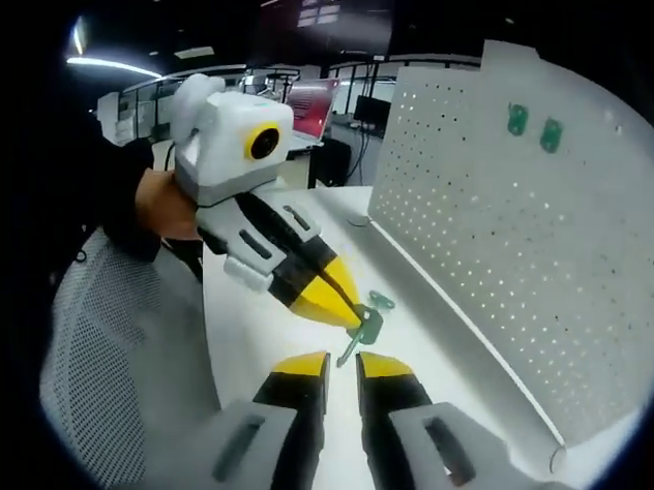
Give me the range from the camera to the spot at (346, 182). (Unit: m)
roughly 2.615 m
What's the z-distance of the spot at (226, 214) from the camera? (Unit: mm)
roughly 130 mm
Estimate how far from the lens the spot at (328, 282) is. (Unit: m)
roughly 0.147 m
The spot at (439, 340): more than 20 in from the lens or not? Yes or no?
no
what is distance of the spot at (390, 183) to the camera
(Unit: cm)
roughly 43.3 cm
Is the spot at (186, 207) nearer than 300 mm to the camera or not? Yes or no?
yes
